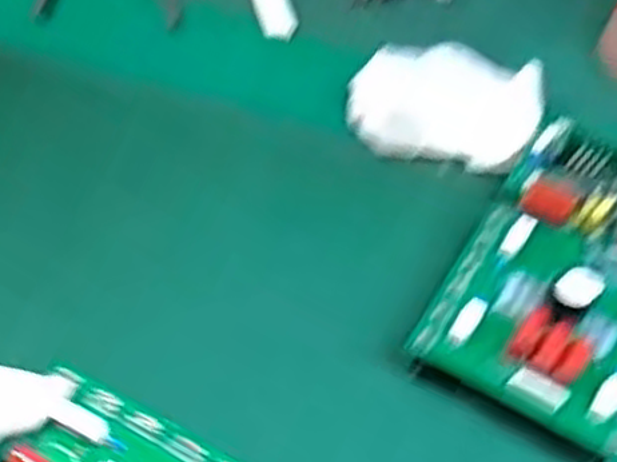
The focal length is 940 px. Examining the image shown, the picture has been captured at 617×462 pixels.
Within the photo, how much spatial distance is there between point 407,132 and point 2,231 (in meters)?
0.285

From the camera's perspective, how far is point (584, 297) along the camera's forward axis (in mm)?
540

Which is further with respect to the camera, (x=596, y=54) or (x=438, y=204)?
(x=596, y=54)

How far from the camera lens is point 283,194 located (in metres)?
0.622

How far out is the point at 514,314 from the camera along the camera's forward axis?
0.558 meters

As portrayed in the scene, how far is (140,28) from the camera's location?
2.308 ft

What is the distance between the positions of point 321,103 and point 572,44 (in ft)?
0.748

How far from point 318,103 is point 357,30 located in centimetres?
9.3

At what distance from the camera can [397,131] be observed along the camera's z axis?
0.673 m

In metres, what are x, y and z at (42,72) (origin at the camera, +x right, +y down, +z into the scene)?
(-0.187, -0.112, 0.653)

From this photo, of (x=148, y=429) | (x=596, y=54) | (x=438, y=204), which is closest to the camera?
(x=148, y=429)

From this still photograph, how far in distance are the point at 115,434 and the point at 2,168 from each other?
24.9 centimetres

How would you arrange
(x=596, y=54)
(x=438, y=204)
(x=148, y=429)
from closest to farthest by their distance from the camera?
(x=148, y=429) → (x=438, y=204) → (x=596, y=54)

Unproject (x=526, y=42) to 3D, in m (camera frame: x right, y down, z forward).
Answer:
(0.166, -0.146, 0.785)

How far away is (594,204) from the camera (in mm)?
613

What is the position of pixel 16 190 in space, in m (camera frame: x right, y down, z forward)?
(-0.184, -0.027, 0.580)

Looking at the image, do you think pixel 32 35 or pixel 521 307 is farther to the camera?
pixel 32 35

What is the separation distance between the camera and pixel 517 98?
699 millimetres

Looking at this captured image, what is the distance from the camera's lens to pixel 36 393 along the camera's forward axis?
0.407 meters

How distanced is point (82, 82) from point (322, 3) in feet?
0.707

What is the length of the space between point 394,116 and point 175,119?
0.498 ft

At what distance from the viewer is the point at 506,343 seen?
1.770 feet
